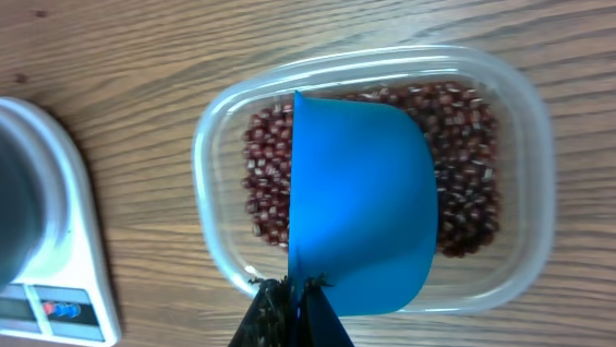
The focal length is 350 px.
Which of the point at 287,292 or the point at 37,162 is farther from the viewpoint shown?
the point at 37,162

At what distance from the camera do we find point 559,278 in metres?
0.21

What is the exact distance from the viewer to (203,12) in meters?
0.24

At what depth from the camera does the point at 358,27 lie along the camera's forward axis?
8.37 inches

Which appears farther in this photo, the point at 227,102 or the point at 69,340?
the point at 69,340

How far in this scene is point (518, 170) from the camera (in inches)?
5.84

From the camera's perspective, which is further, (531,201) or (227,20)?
(227,20)

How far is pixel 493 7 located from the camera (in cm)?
19.2

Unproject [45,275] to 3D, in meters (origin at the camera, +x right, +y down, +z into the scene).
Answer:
(-0.224, 0.087, 0.295)

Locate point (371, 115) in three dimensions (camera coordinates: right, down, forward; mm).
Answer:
(22, -20, 124)

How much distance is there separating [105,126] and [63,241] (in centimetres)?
9.9

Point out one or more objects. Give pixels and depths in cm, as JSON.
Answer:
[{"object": "scoop cup", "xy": [363, 210], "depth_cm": 10.6}]

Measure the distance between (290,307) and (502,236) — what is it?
0.14 meters

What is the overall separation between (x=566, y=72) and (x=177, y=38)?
0.788 feet

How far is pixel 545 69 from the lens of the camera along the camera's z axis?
0.19 meters

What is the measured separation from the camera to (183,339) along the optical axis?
297mm

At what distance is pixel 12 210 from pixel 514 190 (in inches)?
11.49

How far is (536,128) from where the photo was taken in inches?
5.32
